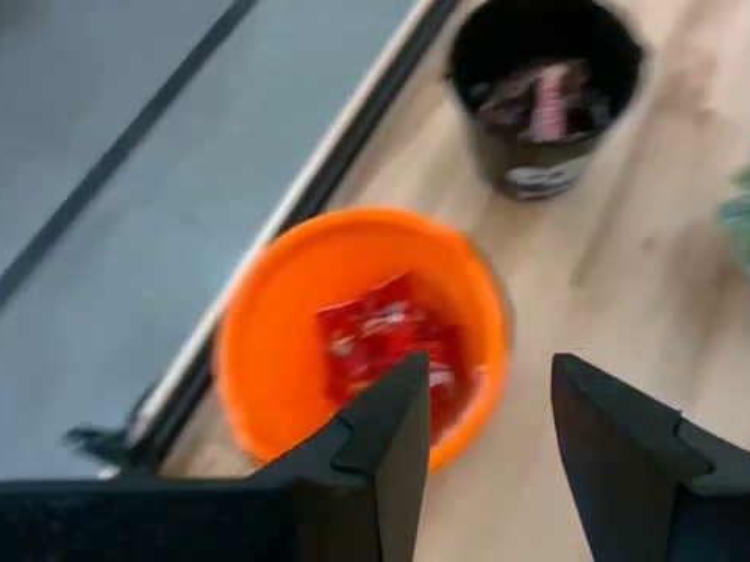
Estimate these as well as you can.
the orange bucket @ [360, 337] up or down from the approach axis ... down
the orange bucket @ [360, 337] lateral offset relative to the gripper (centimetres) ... 7.4 to the left
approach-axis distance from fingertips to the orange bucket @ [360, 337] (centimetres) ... 23.7
